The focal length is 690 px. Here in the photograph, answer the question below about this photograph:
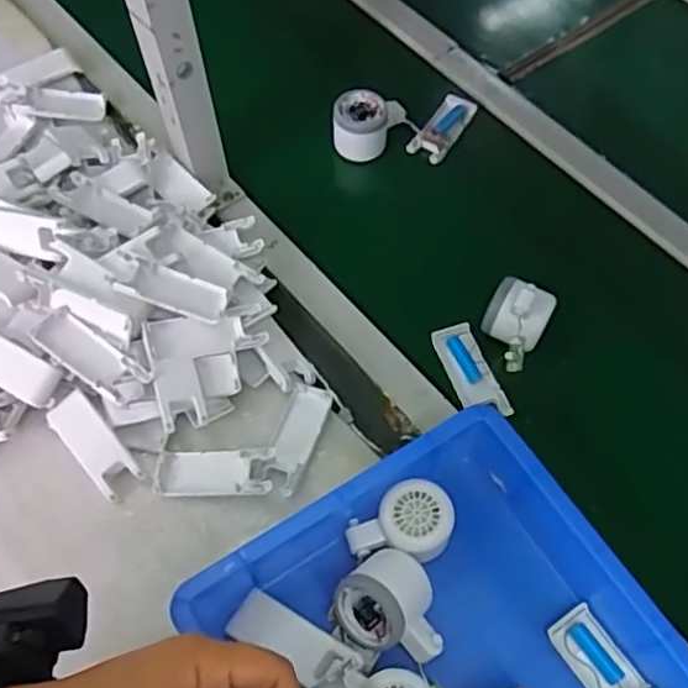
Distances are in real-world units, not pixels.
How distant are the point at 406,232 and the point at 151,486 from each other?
0.415 metres

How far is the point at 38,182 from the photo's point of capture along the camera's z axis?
2.238 feet

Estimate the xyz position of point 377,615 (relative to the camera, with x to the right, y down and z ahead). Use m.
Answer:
(0.024, 0.195, 0.477)

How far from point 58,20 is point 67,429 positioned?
0.556 m

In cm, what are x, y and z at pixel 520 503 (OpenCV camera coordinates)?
(14.7, 13.3, 55.7)

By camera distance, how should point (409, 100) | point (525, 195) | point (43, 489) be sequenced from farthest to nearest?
point (409, 100), point (525, 195), point (43, 489)

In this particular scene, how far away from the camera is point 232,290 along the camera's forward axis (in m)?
0.656

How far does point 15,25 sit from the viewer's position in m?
0.878

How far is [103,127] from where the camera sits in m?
0.791

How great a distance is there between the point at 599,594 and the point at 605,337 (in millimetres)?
385

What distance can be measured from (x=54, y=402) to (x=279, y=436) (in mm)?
197

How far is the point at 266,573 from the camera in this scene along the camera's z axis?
1.742 ft

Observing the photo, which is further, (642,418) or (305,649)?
(642,418)

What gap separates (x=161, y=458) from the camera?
1.967ft

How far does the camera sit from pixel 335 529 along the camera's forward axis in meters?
0.534

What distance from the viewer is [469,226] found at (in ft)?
2.636

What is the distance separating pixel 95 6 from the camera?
129.8 cm

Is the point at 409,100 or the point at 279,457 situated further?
the point at 409,100

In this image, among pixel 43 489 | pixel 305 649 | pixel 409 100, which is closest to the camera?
pixel 305 649

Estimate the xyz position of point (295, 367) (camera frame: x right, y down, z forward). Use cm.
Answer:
(-4.4, 2.3, 63.7)

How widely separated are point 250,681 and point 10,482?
1.287 ft

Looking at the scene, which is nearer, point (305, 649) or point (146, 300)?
point (305, 649)

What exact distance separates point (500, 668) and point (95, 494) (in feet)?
1.191
